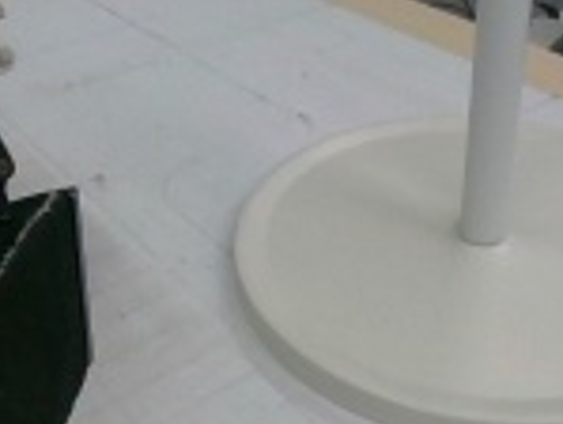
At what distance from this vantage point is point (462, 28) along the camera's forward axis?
1.878ft

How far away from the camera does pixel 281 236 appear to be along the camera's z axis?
346 millimetres

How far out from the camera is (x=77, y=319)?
0.102 meters

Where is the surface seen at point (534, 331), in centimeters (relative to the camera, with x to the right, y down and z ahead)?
(9.0, 4.3, 29.3)

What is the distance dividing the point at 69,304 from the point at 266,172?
1.042 ft

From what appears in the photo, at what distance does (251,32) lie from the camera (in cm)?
56.6

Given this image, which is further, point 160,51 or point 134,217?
point 160,51

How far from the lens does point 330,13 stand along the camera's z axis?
59.2 cm

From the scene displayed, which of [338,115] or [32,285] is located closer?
[32,285]

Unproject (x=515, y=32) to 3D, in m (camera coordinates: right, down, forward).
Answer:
(0.083, -0.064, 0.290)

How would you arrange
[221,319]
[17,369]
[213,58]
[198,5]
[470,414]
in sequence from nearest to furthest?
[17,369], [470,414], [221,319], [213,58], [198,5]

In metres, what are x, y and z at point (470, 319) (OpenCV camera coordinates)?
(0.069, 0.039, 0.300)

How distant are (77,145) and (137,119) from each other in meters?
0.040

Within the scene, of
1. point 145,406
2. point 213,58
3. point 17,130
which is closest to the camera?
point 145,406

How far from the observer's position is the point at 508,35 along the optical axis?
0.291m

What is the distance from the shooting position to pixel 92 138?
0.446 meters

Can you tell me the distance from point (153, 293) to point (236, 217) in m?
0.062

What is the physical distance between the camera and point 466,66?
0.508 m

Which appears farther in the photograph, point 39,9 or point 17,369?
point 39,9

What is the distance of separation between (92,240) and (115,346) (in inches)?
2.87

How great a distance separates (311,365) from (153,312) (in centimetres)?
7.4

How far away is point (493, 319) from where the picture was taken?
299mm

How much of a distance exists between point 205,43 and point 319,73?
90 millimetres
